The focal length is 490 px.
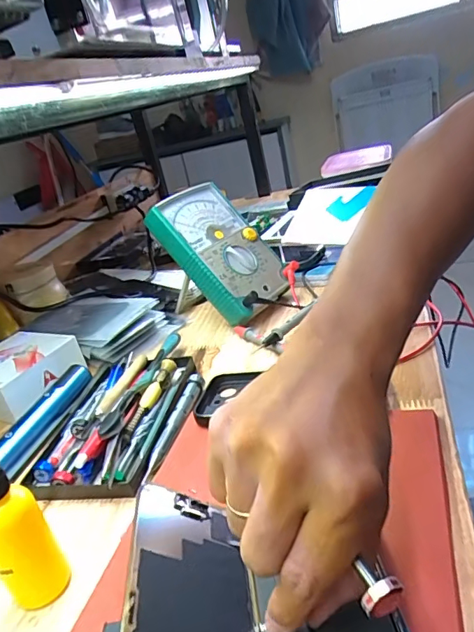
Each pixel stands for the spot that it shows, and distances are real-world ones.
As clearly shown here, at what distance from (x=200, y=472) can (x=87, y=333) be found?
0.261 metres

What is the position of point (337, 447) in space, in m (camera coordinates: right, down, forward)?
(0.039, 0.052, 0.192)

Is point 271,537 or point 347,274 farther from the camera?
point 347,274

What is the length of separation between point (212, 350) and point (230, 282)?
3.09 inches

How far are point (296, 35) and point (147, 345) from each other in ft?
7.858

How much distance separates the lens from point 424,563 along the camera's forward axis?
254 millimetres

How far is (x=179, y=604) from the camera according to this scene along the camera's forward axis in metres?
0.217

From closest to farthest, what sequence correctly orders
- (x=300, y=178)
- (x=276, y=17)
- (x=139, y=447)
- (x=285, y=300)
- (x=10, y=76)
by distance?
1. (x=10, y=76)
2. (x=139, y=447)
3. (x=285, y=300)
4. (x=276, y=17)
5. (x=300, y=178)

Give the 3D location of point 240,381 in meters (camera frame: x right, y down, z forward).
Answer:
(0.003, 0.061, 0.452)

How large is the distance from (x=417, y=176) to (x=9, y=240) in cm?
64.0

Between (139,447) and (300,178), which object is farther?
(300,178)

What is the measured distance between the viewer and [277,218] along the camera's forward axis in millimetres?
941

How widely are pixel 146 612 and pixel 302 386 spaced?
11.7cm

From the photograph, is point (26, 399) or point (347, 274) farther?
point (26, 399)

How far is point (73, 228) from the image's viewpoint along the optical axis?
2.858ft

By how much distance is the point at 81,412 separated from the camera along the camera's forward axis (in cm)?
44.7

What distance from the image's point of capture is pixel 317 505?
187 mm

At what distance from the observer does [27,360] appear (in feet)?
1.673

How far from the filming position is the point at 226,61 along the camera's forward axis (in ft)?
2.829

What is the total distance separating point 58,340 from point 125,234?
59.1 centimetres

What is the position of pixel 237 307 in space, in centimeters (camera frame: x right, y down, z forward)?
(0.0, -0.9, 53.8)

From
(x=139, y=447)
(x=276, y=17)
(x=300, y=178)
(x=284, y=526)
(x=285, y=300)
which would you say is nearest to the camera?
(x=284, y=526)

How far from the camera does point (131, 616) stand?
0.200 m
